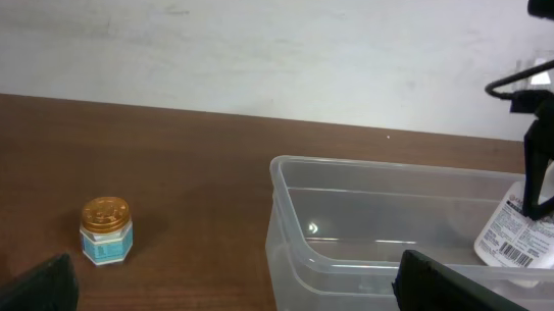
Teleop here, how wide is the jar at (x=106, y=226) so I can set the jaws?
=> Something like 41 millimeters.
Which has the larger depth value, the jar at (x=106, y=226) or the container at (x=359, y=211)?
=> The container, it's more distant.
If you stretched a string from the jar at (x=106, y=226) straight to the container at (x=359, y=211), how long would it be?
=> approx 249 millimeters
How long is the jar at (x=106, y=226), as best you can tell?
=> Around 59 millimeters, longest side.
